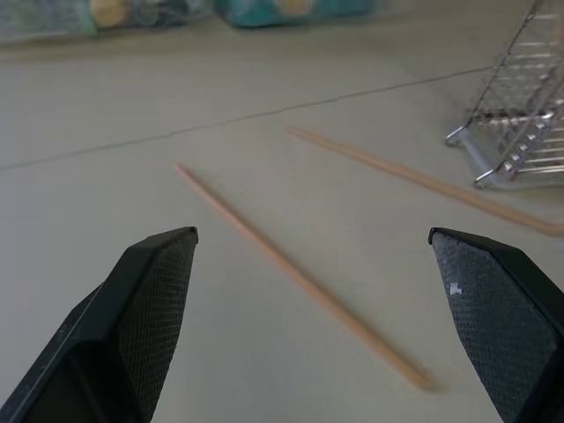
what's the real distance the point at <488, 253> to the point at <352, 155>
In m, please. 0.242 meters
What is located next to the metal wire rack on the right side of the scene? A thin wooden stick.
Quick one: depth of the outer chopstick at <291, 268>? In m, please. 0.222 meters
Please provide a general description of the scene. Two thin wooden sticks lie on a pale, flat surface that has a dark line running across it. A metal wire rack stands at the right, and some blurry, colourful items are visible along the top edge. The two dark fingers of a gripper extend into view from the lower left and lower right.
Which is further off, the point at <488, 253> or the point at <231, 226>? the point at <231, 226>
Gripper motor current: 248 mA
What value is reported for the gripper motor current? The reported gripper motor current is 248 mA.
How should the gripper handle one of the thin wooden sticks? It should close gently across the stick near its middle, so that the stick stays balanced and does not snap.
